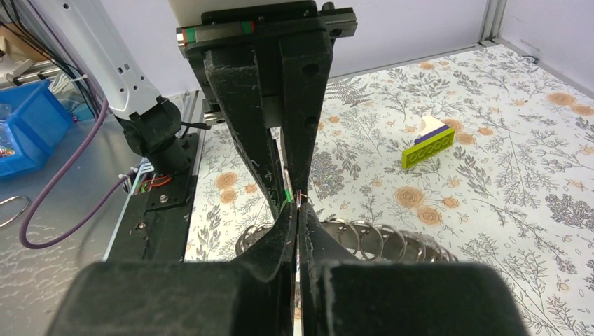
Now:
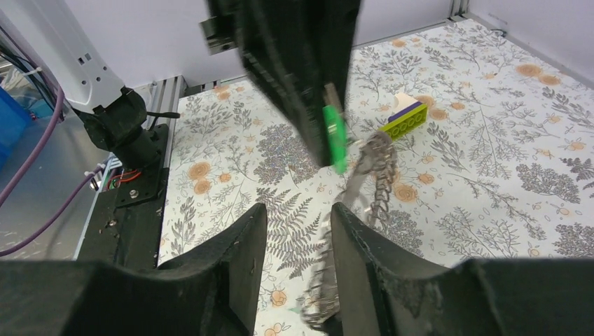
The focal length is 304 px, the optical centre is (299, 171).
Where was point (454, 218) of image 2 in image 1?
[479, 244]
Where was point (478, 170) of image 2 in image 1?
[505, 197]
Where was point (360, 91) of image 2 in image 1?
[387, 111]
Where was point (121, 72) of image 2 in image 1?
[157, 81]
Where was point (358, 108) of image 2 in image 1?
[385, 128]
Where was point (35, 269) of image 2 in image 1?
on the gripper
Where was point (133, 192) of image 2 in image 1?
[163, 196]
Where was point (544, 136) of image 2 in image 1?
[576, 167]
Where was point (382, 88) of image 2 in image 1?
[409, 109]
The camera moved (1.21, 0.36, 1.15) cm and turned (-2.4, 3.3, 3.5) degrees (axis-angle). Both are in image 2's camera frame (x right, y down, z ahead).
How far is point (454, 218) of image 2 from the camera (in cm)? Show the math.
Same point in image 1: (479, 244)
Lens distortion: small
Corrected for the turn = (479, 244) rotated by (2.4, -3.3, -3.5) degrees = (458, 218)
Disparity in x = 458 - 454 = 4 px, too small to triangulate
Depth by eye: about 37.2 cm
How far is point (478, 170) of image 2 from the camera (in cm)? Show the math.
Same point in image 1: (505, 197)
Lens distortion: small
Corrected for the turn = (505, 197) rotated by (2.4, -3.3, -3.5) degrees = (481, 172)
Disparity in x = 481 - 478 = 3 px, too small to triangulate
Depth by eye: about 41.3 cm
